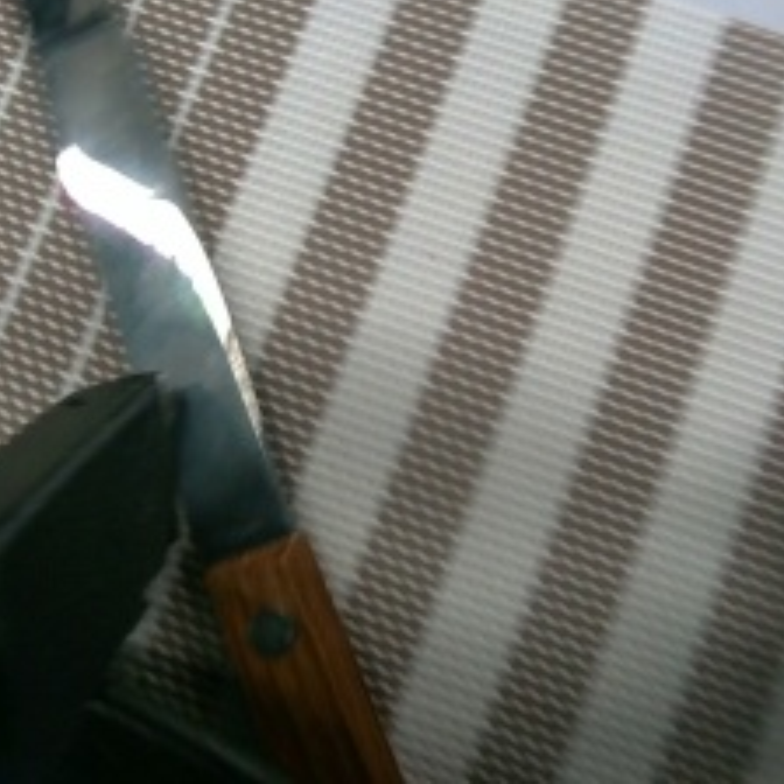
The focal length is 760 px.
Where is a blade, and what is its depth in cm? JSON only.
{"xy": [113, 162], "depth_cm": 10.7}
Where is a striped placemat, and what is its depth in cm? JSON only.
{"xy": [593, 222], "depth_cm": 10.5}
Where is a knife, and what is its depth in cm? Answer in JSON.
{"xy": [288, 645], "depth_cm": 8.3}
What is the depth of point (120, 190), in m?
0.106
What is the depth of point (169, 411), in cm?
8.9
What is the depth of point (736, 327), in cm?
10.3
